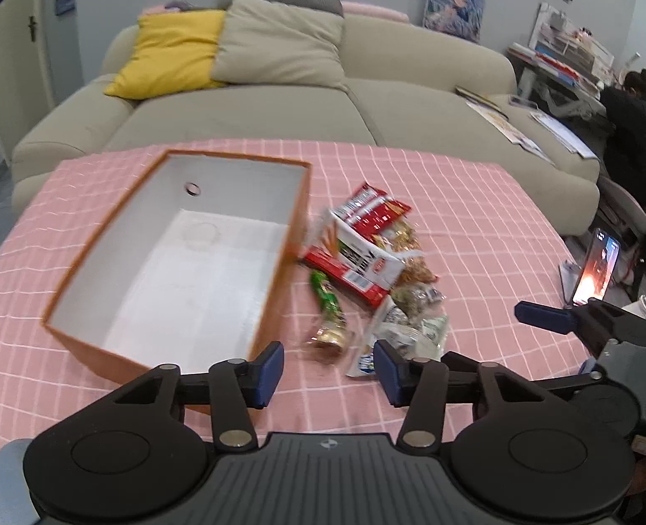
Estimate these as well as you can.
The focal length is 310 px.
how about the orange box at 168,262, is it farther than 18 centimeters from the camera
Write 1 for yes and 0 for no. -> 1
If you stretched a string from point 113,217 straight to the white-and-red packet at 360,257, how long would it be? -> 30.4 centimeters
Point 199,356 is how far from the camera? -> 31.0 centimeters
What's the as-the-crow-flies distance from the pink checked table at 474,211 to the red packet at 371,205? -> 24.5 centimeters
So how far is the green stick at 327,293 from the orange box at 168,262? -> 21.8 centimeters
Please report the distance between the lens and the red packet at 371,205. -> 43.3 centimeters
